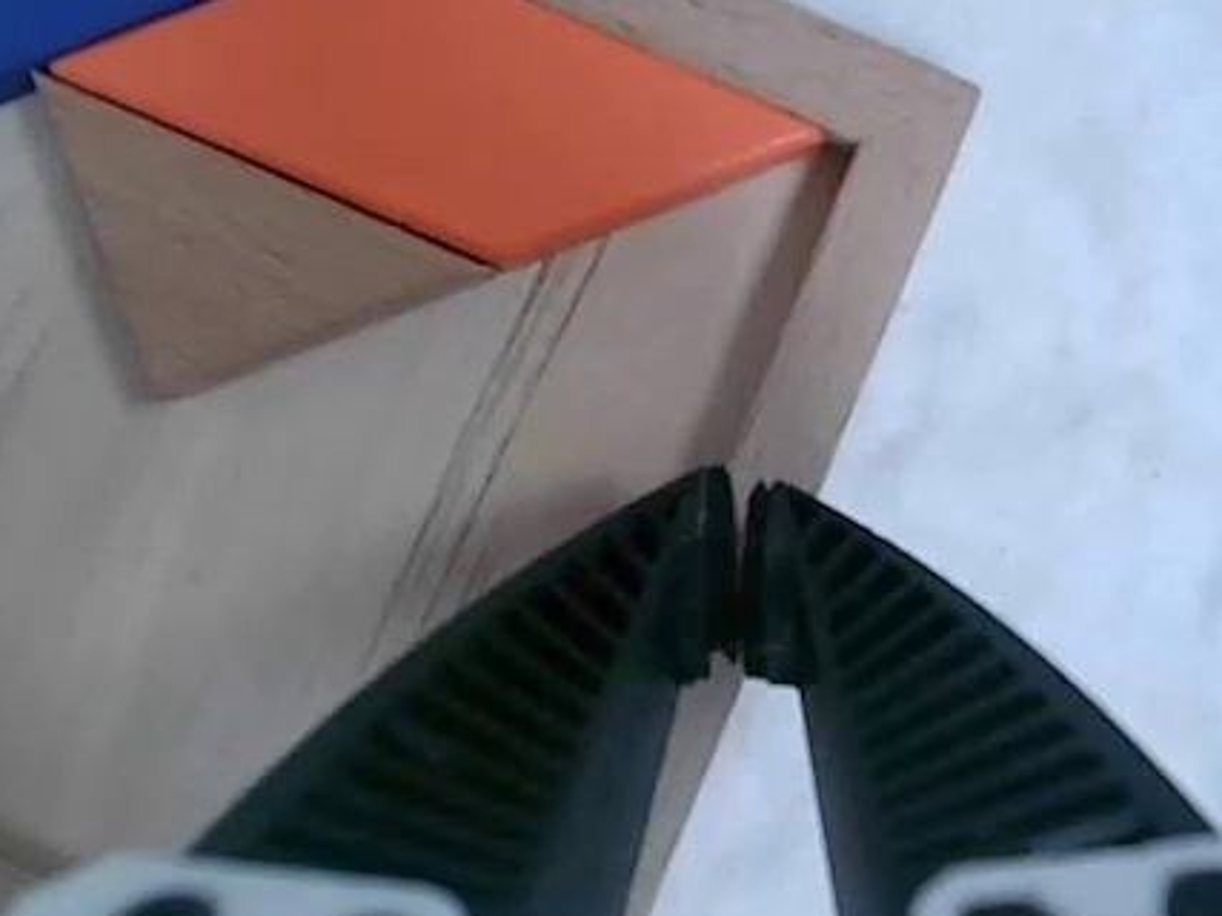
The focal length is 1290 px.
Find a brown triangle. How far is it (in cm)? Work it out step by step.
Pixel: (236, 267)
Edges: (170, 394), (267, 171)
Size in pixels = √((267 − 170)² + (394 − 171)²) = 243 px
Actual size ≈ 2.4 cm
Distance from the camera = focal length × actual size ÷ size in pixels = 1290 × 2.4 ÷ 243 = 12.7 cm
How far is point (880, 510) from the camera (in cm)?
13.2
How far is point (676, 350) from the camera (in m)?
0.130
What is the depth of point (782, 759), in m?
0.131
